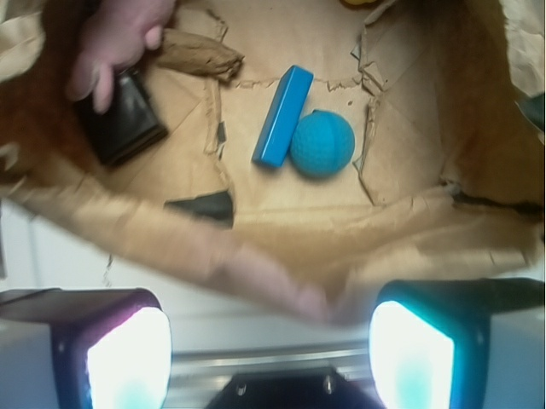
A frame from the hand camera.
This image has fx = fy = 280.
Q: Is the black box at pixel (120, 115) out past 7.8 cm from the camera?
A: yes
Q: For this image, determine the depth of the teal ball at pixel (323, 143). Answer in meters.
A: 0.164
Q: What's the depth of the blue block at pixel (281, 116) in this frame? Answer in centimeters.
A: 16.8
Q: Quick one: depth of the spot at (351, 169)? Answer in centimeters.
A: 19.4
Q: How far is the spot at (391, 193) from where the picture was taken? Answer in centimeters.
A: 19.4
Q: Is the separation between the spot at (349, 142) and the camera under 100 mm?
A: no
